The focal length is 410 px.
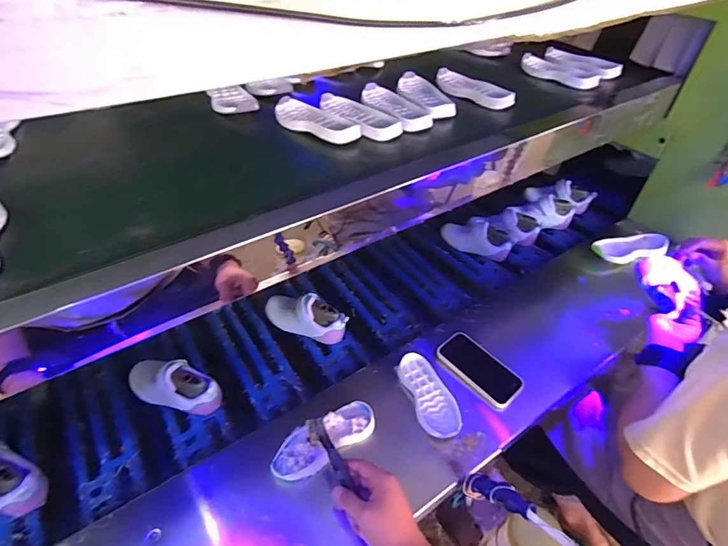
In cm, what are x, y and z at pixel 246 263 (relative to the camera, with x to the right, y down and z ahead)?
(-30.9, -2.4, 107.8)

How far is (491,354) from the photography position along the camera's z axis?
0.807 metres

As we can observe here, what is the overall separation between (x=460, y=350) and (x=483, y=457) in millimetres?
211

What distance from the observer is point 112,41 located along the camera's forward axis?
0.527 ft

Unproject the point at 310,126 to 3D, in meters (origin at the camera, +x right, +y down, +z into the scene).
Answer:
(-0.094, -0.254, 0.713)

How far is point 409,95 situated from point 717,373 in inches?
27.28

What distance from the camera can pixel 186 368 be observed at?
28.46 inches

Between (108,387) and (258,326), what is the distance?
304 millimetres

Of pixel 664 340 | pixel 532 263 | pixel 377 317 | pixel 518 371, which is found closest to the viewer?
pixel 664 340

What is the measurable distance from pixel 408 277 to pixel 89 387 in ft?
2.404

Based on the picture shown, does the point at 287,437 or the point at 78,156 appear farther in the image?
the point at 78,156

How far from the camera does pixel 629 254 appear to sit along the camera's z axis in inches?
40.25

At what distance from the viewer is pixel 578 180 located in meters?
1.322

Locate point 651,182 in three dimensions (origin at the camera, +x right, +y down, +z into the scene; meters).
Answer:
(0.770, -0.241, 1.095)

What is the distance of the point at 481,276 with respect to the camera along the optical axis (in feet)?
3.288

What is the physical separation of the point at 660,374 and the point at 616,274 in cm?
39.6

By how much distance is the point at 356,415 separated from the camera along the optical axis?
674 millimetres

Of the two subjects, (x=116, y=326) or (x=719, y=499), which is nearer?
(x=719, y=499)

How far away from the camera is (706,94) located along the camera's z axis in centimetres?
95.3

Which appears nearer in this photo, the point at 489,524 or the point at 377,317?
the point at 489,524

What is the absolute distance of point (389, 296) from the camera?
3.236ft

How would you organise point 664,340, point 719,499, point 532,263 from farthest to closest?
point 532,263 > point 664,340 > point 719,499

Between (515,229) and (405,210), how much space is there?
1.004 ft
